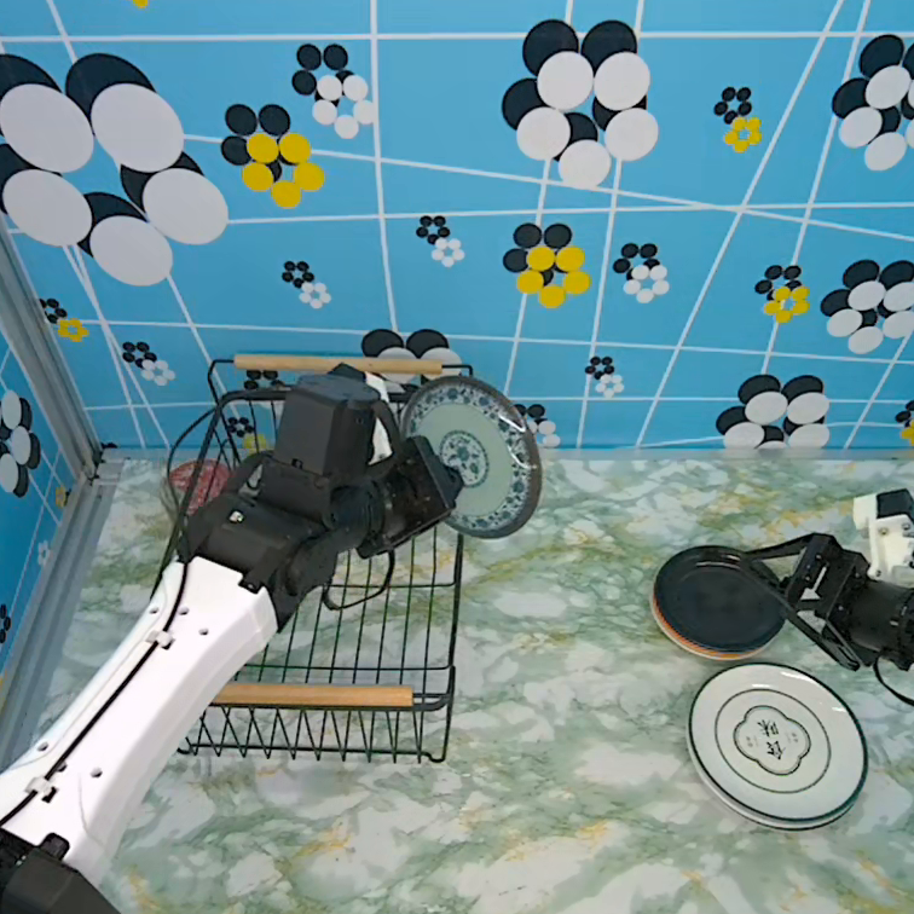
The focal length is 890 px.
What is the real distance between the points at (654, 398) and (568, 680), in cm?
42.7
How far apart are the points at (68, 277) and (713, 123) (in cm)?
74.6
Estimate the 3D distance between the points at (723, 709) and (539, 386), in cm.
48.8
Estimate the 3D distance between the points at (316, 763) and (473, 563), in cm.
32.0
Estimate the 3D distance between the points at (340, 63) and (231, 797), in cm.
74.7
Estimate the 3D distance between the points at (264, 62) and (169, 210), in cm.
19.9
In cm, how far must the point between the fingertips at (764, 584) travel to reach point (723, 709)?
18.5
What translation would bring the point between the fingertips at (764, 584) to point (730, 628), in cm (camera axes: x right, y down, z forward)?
2.4, 6.0, 18.2
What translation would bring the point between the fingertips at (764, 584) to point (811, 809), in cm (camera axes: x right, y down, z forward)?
5.9, 22.1, 3.6
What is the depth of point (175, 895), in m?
0.857
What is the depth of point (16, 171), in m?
0.952
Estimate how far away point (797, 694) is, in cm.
95.6
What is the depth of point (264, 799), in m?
0.920
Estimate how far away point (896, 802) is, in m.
0.913
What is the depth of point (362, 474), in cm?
61.8
